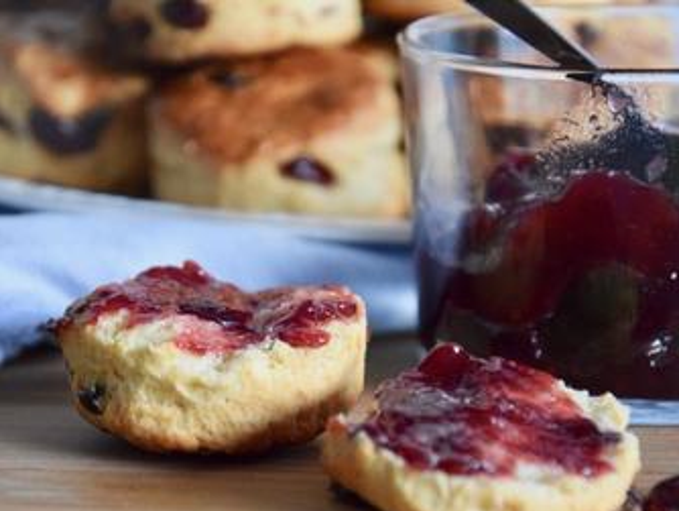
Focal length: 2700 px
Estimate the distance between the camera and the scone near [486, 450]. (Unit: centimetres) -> 46.1
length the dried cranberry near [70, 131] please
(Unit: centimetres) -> 1.9
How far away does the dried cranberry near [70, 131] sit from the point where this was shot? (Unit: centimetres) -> 67.6
